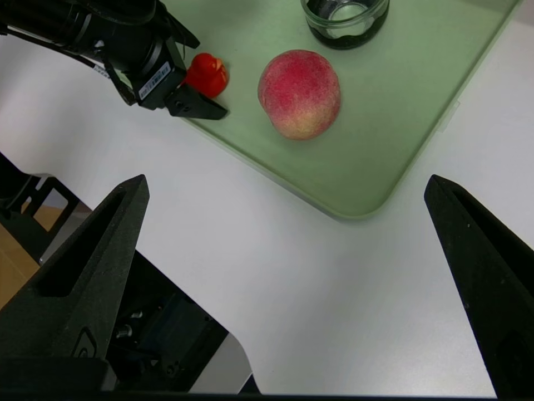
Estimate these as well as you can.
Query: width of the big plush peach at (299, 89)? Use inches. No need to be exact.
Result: 3 inches
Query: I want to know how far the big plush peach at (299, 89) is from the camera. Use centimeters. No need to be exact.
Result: 29 centimeters
